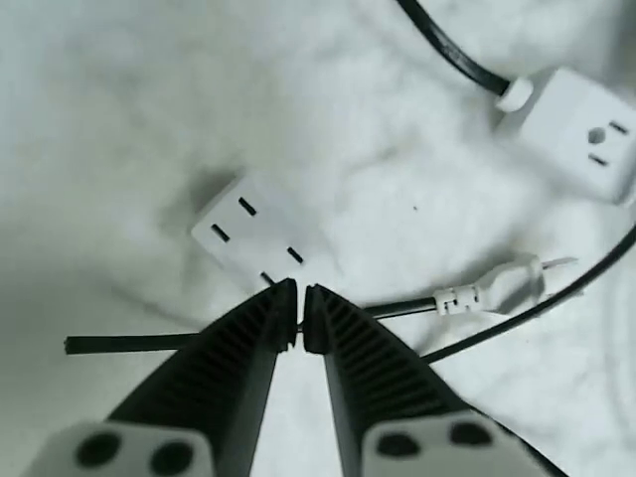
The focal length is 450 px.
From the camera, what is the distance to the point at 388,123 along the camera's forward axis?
0.532 feet

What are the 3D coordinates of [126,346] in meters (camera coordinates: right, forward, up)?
(-0.061, 0.148, -0.037)

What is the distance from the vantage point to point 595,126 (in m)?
0.15

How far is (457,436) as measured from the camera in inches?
2.97

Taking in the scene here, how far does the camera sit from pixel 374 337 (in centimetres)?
10.8

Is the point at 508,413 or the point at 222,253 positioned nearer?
the point at 222,253

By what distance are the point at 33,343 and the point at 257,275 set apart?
89mm

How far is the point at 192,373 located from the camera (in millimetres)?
95

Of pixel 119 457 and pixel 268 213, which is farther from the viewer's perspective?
pixel 268 213

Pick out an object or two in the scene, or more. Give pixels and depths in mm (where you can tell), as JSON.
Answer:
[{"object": "white-collared cord", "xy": [452, 299]}, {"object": "slotted socket block", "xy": [252, 234], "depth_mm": 143}]

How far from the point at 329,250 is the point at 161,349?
68 millimetres

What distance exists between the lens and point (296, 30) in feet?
0.52

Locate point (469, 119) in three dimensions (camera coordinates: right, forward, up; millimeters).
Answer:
(57, 164, 41)

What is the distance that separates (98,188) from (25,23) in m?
0.06

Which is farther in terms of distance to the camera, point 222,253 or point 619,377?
point 619,377

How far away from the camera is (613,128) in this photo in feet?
0.48

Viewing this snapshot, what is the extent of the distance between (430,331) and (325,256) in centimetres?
5.6

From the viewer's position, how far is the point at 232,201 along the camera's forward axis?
0.463ft
